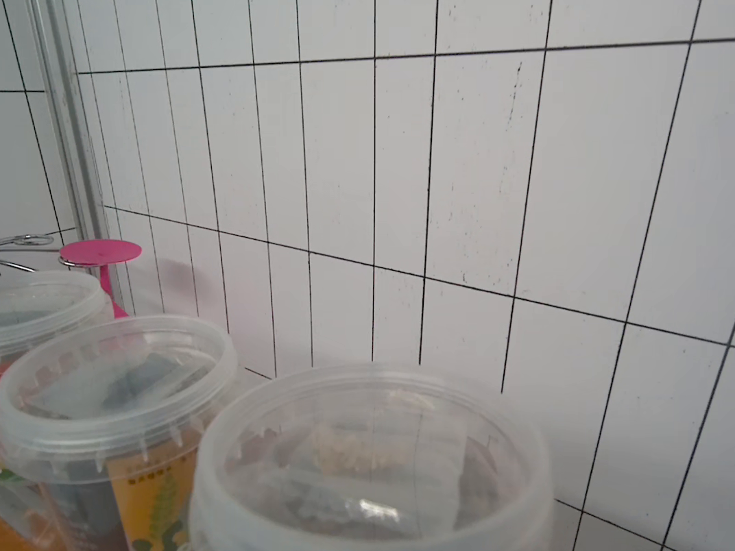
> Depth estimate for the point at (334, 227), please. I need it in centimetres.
I'd say 43.9 cm.
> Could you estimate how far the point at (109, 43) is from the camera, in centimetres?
The point at (109, 43) sits about 55.8 cm away.
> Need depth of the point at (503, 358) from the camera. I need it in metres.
The depth is 0.374 m.
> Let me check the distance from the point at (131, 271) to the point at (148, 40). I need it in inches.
~11.9 in
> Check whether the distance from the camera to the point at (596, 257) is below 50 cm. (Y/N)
Y
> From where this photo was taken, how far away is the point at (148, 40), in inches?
Depth: 20.3 in.
